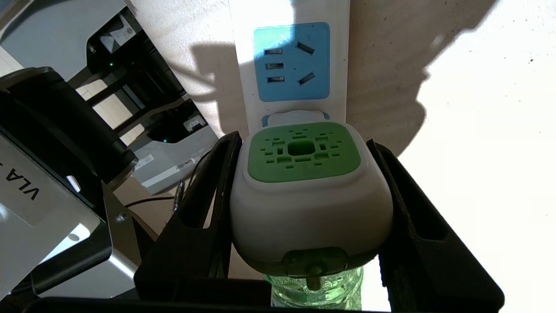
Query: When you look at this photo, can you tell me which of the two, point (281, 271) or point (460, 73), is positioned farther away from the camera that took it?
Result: For point (281, 271) versus point (460, 73), the deeper object is point (460, 73).
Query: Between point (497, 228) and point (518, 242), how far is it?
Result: Measured point to point, point (518, 242) and point (497, 228) are 1.8 centimeters apart.
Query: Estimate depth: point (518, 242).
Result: The distance from the camera to point (518, 242) comes out to 19.9 centimeters.
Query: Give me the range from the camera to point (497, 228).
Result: Point (497, 228) sits 19.8 centimeters from the camera.
